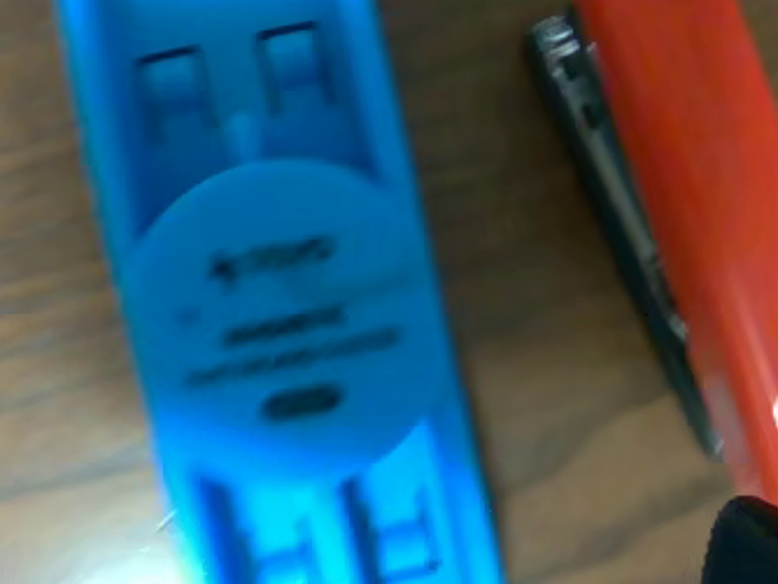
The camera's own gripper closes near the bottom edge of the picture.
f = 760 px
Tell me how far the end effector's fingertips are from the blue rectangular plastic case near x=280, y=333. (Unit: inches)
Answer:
1.6 inches.
